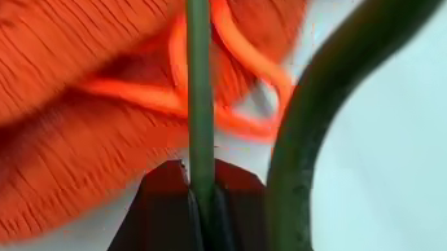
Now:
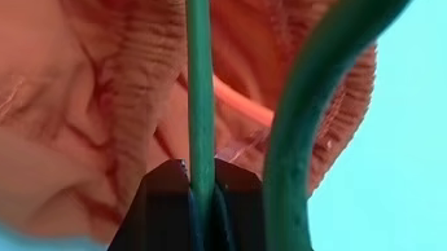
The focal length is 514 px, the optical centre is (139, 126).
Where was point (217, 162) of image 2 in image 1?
on the gripper
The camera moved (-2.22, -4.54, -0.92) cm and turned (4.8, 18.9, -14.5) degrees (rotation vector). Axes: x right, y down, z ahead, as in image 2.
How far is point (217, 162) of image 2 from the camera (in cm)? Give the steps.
Match in image 1: it moves with the camera, so can't triangulate
Depth: about 8.4 cm
